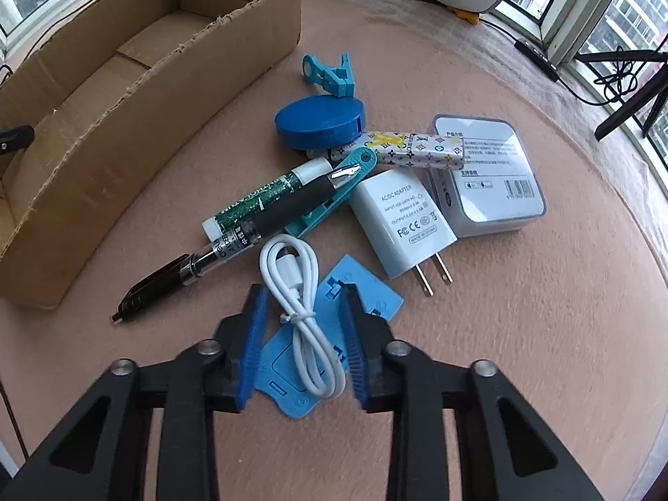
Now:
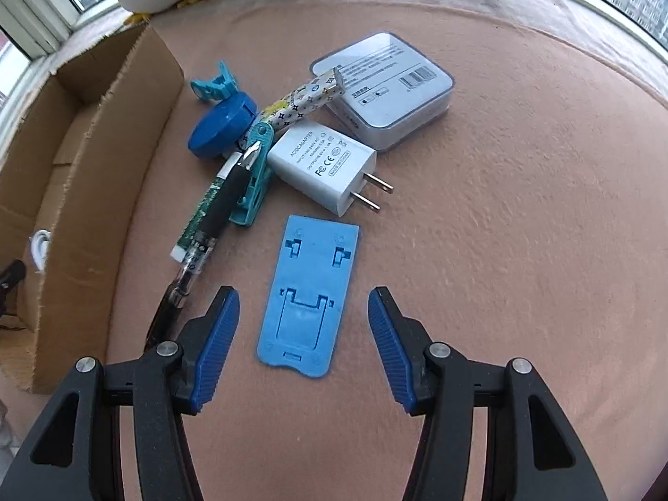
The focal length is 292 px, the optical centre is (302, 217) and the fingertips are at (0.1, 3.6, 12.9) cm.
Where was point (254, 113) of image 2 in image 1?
[361, 130]
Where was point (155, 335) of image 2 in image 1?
[142, 296]
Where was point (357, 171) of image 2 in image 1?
[435, 251]
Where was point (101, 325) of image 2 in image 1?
[84, 252]
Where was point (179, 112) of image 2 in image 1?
[275, 75]
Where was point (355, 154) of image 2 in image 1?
[439, 233]
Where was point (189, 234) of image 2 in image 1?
[234, 216]
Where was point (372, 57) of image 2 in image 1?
[491, 144]
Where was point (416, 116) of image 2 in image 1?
[502, 225]
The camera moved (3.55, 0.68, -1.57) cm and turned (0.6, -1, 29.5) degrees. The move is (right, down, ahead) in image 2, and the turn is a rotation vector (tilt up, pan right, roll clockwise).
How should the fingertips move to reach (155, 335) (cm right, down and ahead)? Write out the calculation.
Same point in image 1: (142, 296)
Lens distortion: too large to triangulate
Depth ≈ 13.9 cm
Right of the camera ≈ -8.2 cm
Down from the camera ≈ 6.6 cm
From the fingertips = (right, down, depth) - fingertips = (-8.2, 6.6, 13.9) - (0.1, 3.6, 12.9) = (-8.3, 3.0, 1.0) cm
Is that point where the fingertips would close? no
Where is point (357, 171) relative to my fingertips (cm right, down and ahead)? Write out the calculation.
Same point in image 1: (435, 251)
Lens distortion: too large to triangulate
Depth ≈ 13.5 cm
Right of the camera = (x - centre x) * depth / focal length = (357 - 302) * 13.5 / 292 = 2.5 cm
Down from the camera = (y - centre y) * depth / focal length = (171 - 217) * 13.5 / 292 = -2.1 cm
From the fingertips = (right, down, depth) - fingertips = (2.5, -2.1, 13.5) - (0.1, 3.6, 12.9) = (2.4, -5.7, 0.6) cm
Is that point where the fingertips would close? no
